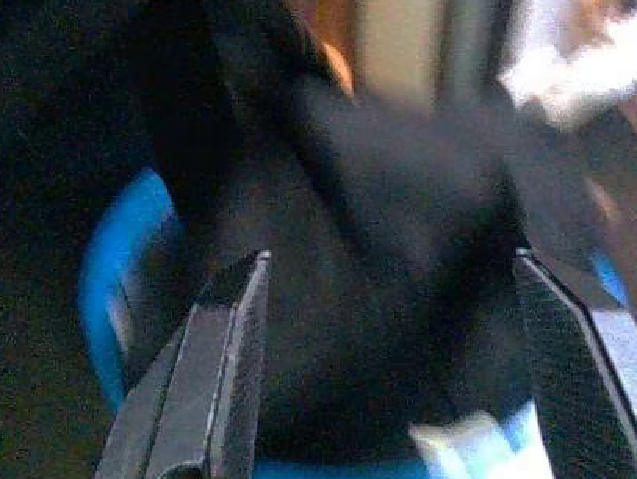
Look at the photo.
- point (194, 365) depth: 82 mm
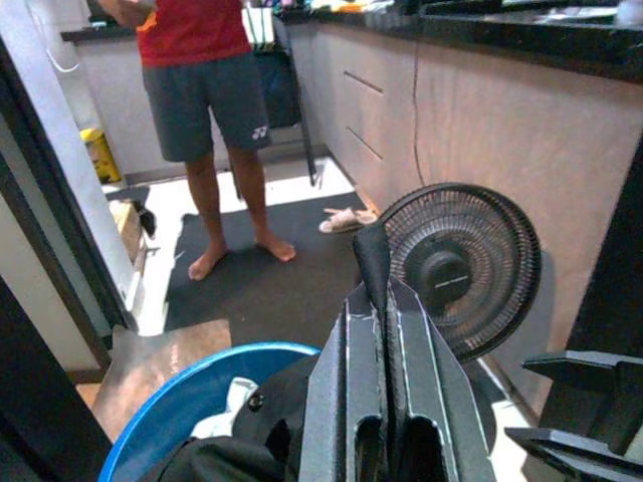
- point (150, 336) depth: 1220 mm
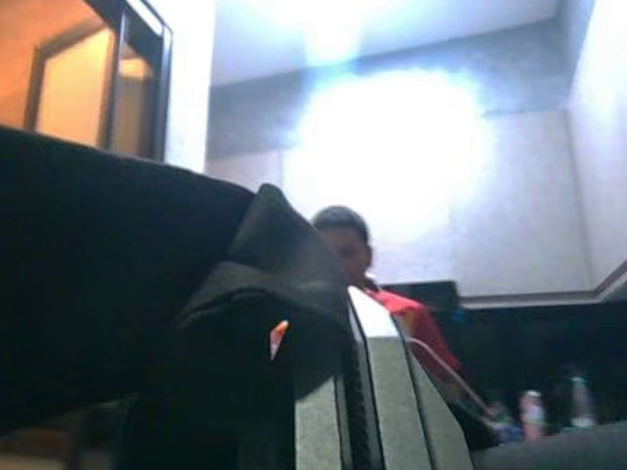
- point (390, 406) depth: 74 mm
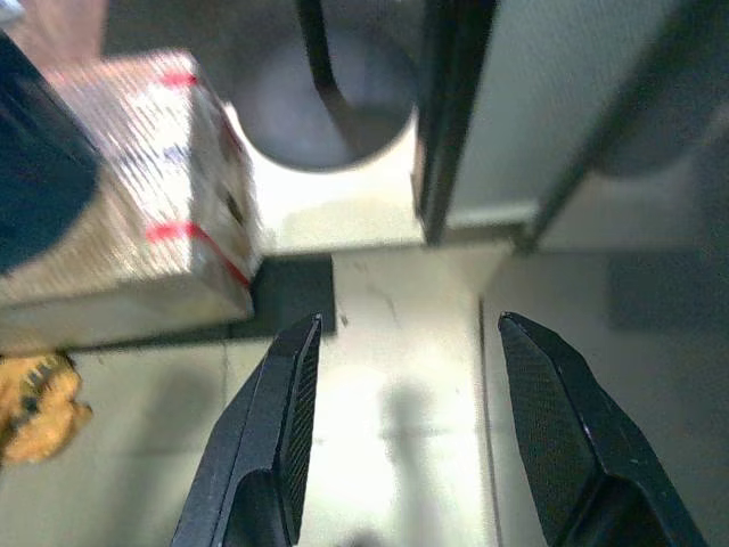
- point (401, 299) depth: 764 mm
